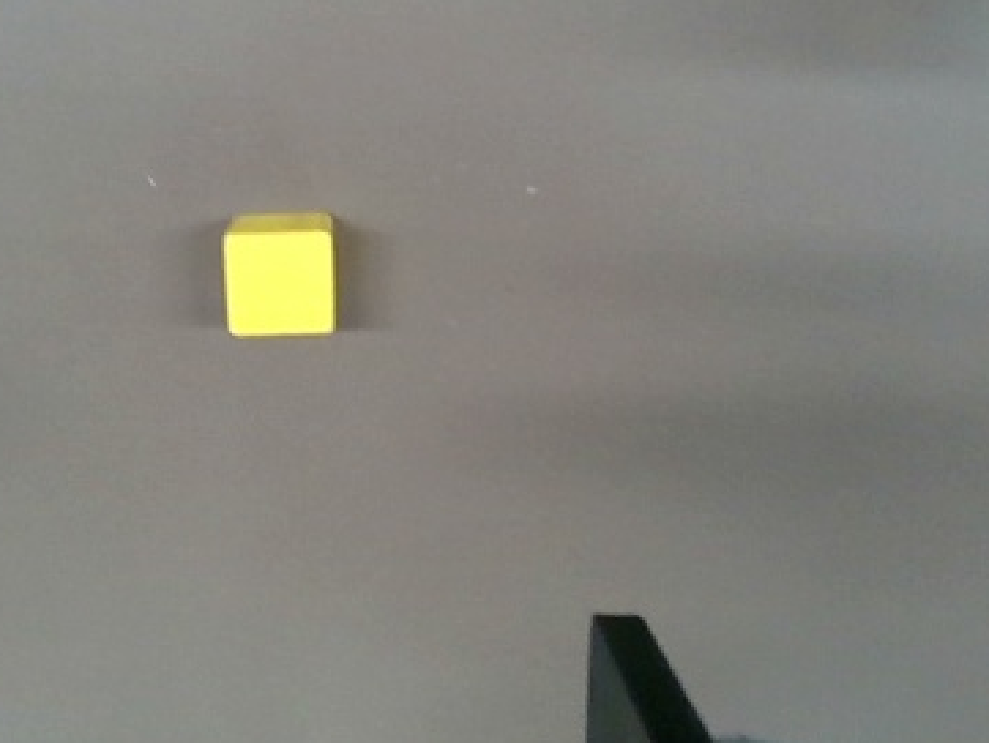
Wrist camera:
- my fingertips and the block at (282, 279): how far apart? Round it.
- 13 inches
